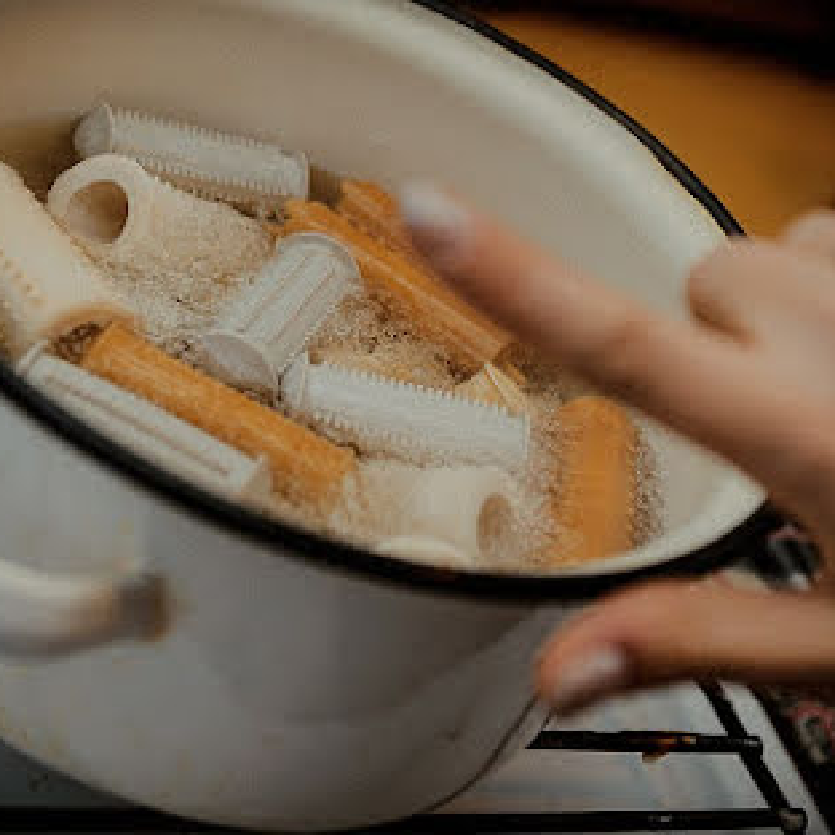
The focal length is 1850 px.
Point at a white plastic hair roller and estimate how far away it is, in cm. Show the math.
Pixel: (148, 429)
Opposite edges: (22, 359), (266, 493)
Apparent size = √((266 − 22)² + (493 − 359)²) = 278 px
True size ≈ 6.1 cm
Depth = focal length × true size ÷ apparent size = 1850 × 6.1 ÷ 278 = 40.6 cm
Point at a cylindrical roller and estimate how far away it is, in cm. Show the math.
Pixel: (223, 416)
Opposite edges: (95, 341), (341, 483)
Apparent size = √((341 − 95)² + (483 − 341)²) = 284 px
True size ≈ 6.7 cm
Depth = focal length × true size ÷ apparent size = 1850 × 6.7 ÷ 284 = 43.6 cm
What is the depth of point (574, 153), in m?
0.506
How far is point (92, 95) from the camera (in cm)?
52.3
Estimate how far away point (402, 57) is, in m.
0.516
